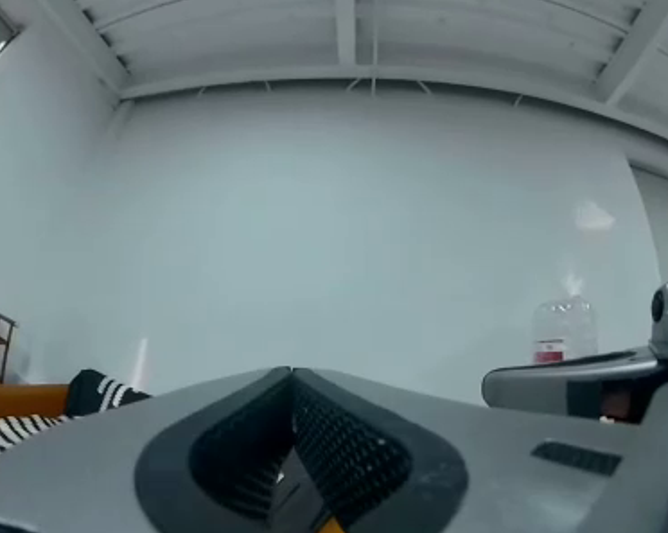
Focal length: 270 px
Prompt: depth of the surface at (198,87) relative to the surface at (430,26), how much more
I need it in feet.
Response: It's 1.5 ft farther away.

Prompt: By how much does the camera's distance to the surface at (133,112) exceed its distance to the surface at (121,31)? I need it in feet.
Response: Depth difference is 1.8 ft.

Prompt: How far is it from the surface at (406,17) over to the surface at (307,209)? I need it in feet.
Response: About 4.6 ft.

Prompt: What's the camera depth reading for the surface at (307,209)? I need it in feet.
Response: It's about 4.8 ft away.

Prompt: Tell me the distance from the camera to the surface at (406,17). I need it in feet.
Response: The depth is 4.2 ft.

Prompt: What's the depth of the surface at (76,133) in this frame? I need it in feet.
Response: Around 4.4 ft.

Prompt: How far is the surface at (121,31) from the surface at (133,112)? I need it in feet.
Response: Roughly 2.4 ft in a straight line.

